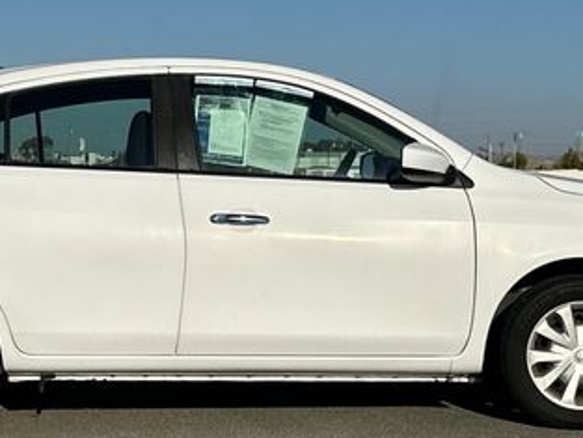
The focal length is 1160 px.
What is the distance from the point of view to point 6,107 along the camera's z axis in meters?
5.50

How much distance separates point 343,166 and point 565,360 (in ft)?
4.62

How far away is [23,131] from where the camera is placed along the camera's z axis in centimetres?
549

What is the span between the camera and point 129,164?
18.0ft

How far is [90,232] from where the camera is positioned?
17.5ft

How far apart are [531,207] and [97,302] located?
2.12m

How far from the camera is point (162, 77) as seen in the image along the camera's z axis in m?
5.63

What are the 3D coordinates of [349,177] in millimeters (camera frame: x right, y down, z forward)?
(275, -196, 5583)

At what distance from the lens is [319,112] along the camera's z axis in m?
5.70

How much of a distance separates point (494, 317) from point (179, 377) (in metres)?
1.54

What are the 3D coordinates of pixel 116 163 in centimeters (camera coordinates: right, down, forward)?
(-83, -27, 549)

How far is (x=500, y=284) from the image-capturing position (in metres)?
5.58

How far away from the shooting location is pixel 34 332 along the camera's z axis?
5358 mm

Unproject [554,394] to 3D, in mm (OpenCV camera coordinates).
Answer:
(1264, 844, 5642)

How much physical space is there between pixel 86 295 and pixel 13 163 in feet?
2.36

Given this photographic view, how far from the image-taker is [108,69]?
5.64 meters

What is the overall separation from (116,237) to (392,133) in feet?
4.69

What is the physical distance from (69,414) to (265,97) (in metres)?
1.90
